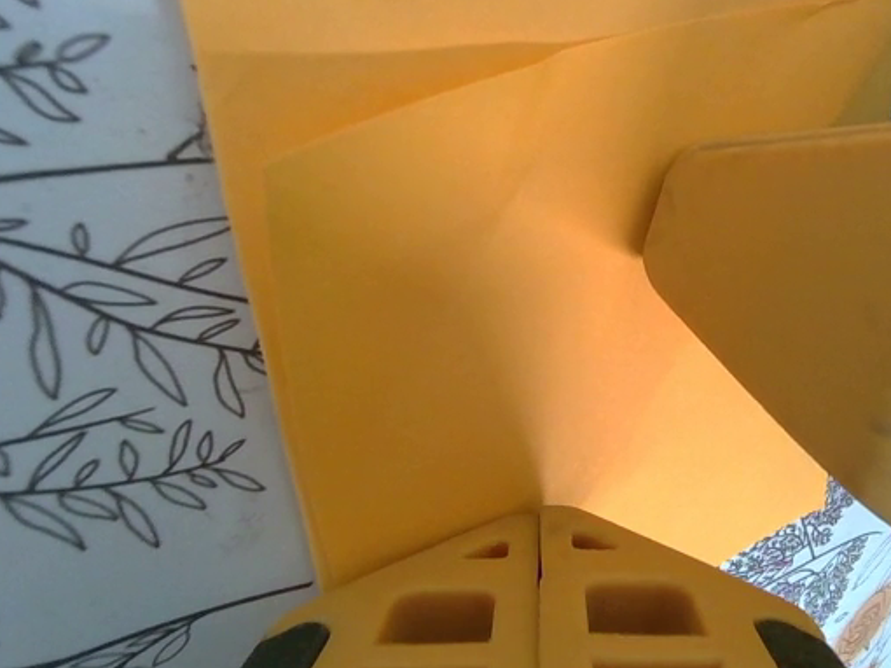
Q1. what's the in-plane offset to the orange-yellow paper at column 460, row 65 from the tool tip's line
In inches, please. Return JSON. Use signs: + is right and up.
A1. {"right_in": -0.3, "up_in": 2.5}

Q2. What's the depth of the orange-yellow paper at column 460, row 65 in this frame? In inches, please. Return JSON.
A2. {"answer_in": 2.5}

